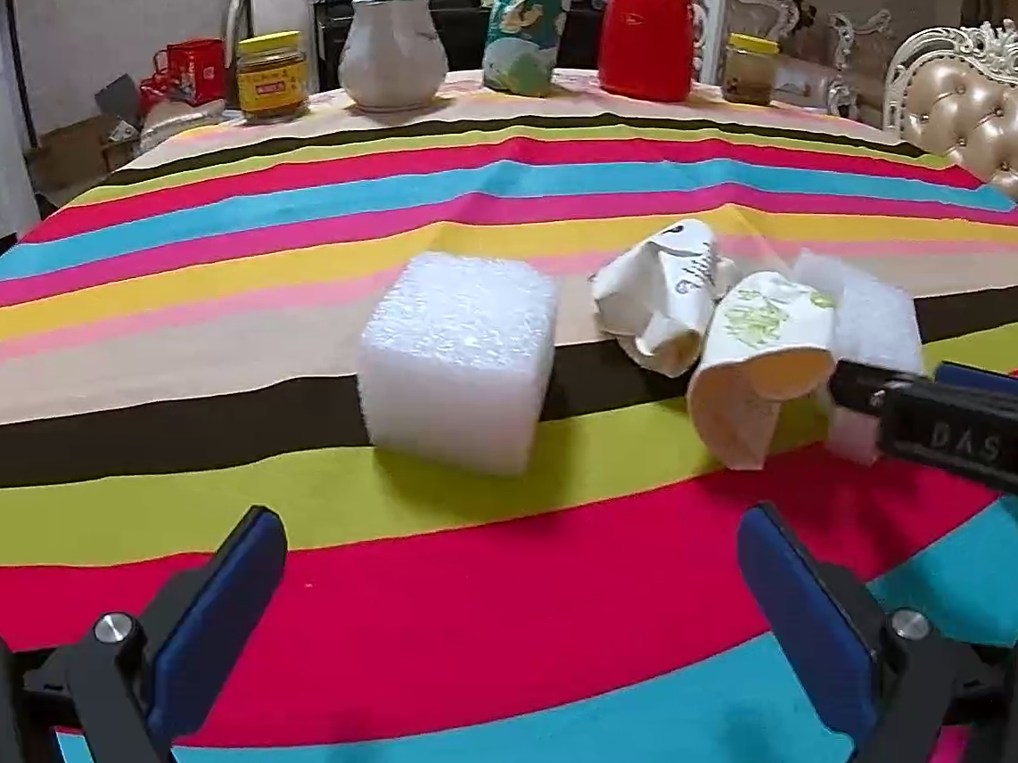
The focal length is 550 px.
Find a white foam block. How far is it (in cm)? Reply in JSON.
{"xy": [457, 360], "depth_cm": 16.9}
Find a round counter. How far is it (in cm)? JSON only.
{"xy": [426, 627], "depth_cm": 14.8}
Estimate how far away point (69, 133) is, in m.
2.560
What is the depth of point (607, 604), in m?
0.156
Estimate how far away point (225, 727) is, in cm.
11.5
